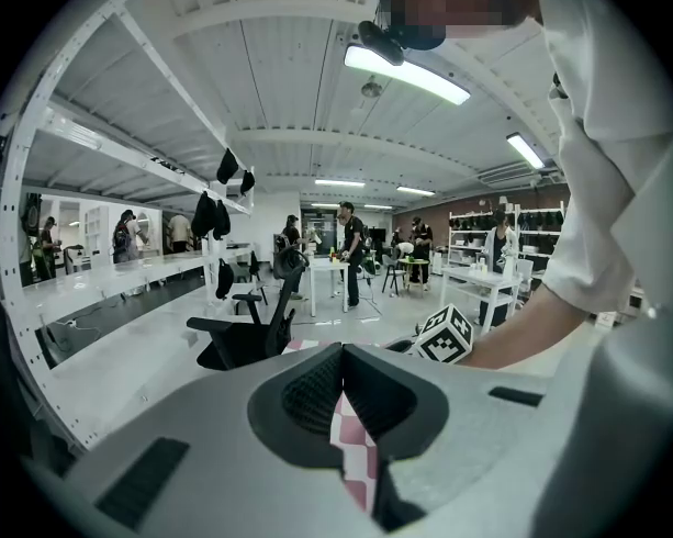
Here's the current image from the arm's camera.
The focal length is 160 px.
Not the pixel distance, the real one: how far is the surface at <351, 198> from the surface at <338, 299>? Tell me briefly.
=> Approximately 10.3 feet.
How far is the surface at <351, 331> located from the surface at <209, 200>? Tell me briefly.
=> Somewhere around 6.2 feet.
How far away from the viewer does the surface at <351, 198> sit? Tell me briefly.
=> Somewhere near 15.2 feet.
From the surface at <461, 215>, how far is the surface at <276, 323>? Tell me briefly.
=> Close to 16.9 feet.
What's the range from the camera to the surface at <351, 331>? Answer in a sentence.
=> The camera is 6.5 feet from the surface at <351, 331>.
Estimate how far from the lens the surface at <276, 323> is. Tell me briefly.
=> Around 2.7 feet.
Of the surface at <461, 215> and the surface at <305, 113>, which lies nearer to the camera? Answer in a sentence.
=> The surface at <305, 113> is the nearer one.
